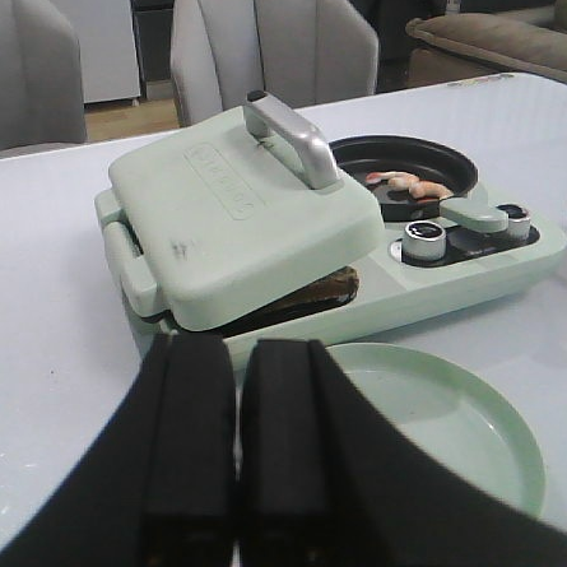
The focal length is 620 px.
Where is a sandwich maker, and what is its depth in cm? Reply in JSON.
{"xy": [245, 236], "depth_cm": 43.6}
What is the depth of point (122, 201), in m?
0.54
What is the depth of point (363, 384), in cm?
45.4
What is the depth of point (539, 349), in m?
0.49
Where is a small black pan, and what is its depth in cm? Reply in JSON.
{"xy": [361, 156], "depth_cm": 67.7}
